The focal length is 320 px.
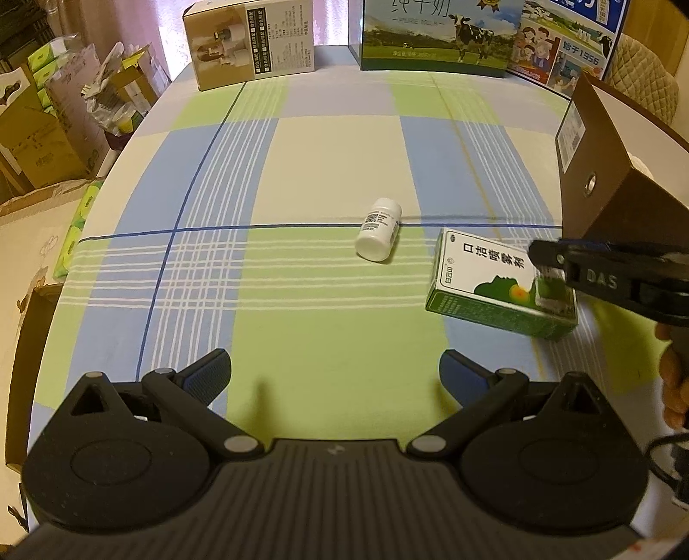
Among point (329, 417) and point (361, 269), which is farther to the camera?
point (361, 269)

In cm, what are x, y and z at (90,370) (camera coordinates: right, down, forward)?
(-19.3, 7.6, 19.0)

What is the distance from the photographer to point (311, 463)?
2.16 inches

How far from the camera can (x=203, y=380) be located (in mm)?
110

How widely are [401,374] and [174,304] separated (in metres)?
0.17

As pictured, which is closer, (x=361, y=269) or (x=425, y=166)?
(x=361, y=269)

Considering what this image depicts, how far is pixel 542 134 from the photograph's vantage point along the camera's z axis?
1.162 ft

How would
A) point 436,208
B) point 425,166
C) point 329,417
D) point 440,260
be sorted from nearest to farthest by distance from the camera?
point 329,417 < point 440,260 < point 436,208 < point 425,166

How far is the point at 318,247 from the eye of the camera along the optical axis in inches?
9.86

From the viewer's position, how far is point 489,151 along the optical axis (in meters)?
0.32

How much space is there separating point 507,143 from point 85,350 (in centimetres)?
49.4

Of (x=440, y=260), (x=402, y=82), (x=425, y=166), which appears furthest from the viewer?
(x=402, y=82)

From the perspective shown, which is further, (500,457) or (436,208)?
(436,208)

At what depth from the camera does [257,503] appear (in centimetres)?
4.3

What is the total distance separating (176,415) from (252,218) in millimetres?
218

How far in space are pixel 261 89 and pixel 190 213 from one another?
0.798 feet

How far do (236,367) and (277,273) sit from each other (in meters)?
0.08

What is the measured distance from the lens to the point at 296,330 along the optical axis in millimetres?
214

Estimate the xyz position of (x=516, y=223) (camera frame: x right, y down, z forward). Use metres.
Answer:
(0.170, -0.048, 0.266)

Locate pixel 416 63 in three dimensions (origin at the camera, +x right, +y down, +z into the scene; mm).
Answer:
(129, -337, 422)

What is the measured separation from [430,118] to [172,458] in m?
0.41

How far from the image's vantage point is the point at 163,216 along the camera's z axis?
27.1 cm

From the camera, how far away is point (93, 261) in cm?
24.5
